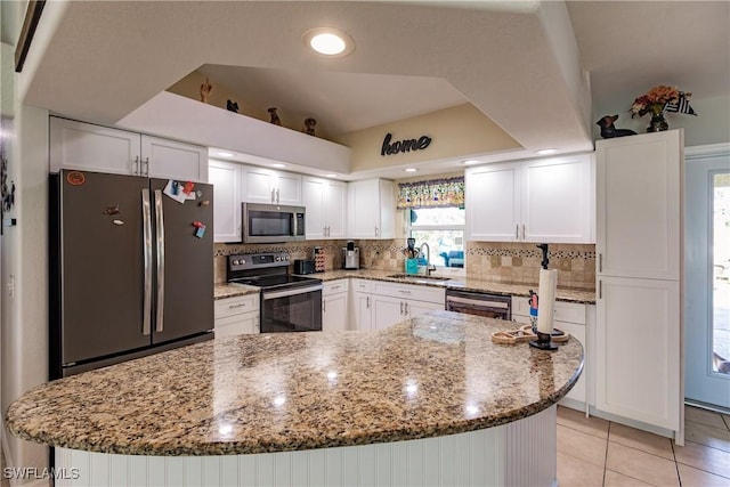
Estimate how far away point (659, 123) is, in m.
2.488
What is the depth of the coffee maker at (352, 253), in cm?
457.6
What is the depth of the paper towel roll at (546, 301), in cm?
150.4
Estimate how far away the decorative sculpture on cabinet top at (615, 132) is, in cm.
268.0
